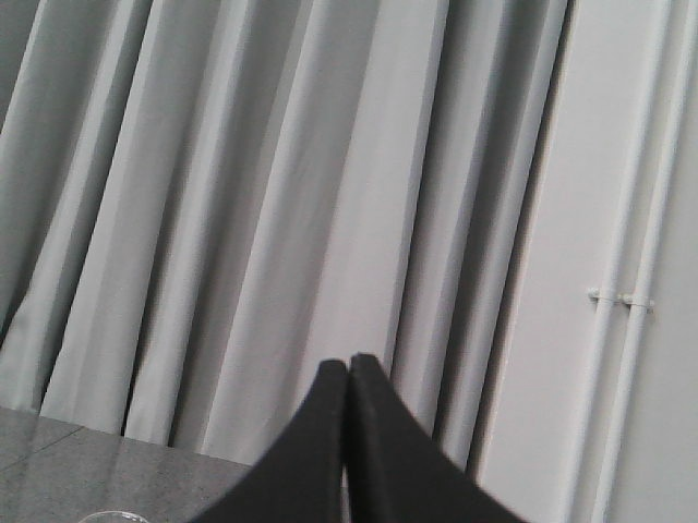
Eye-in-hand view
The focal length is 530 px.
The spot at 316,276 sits 811 mm from the camera.
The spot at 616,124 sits 799 mm from the camera.
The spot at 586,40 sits 816 mm from the camera.
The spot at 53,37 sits 802 mm from the camera.
